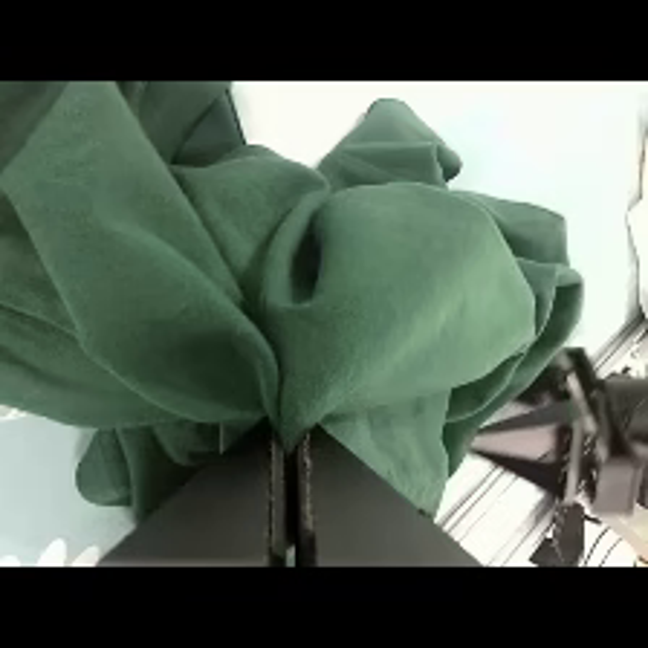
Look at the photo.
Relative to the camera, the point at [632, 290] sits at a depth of twenty-seven inches.
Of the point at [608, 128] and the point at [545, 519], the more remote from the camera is the point at [545, 519].
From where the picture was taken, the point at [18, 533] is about eleven inches away.
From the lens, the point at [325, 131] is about thirteen inches away.
